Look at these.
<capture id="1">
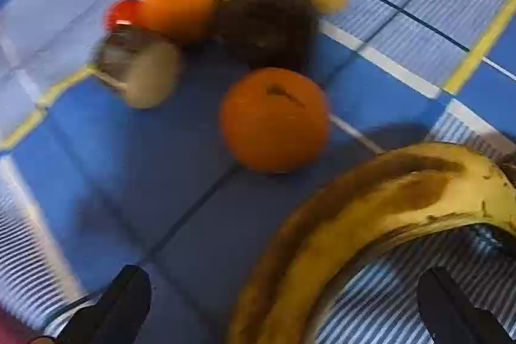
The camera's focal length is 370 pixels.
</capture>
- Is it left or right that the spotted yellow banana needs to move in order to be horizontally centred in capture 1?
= left
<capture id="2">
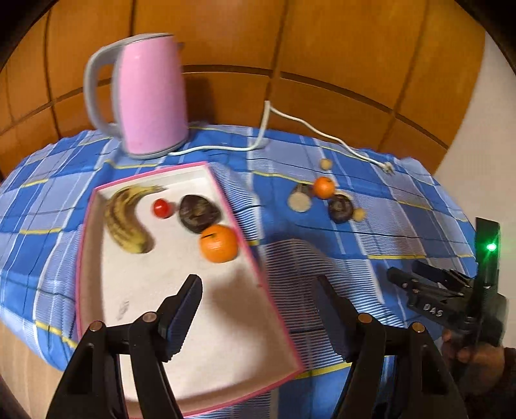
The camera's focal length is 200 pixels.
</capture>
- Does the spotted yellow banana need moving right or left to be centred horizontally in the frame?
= right
